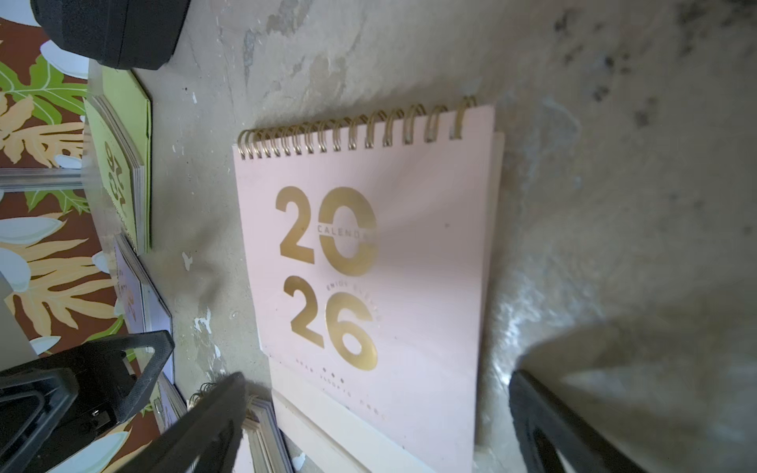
The black case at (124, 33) lies ahead of the gripper tips, along the gripper axis, by 15.6 centimeters.
Centering the tool tip on the pale pink spiral-bound desk calendar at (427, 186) calls for a sideways translation of 1.7 centimeters to the right.
Relative to the jaws, the side-to-side position of the black case is 17.5 centimeters to the left.
Only counting the approach direction, the pale pink spiral-bound desk calendar is forward of the fingertip plane by 3.0 centimeters.
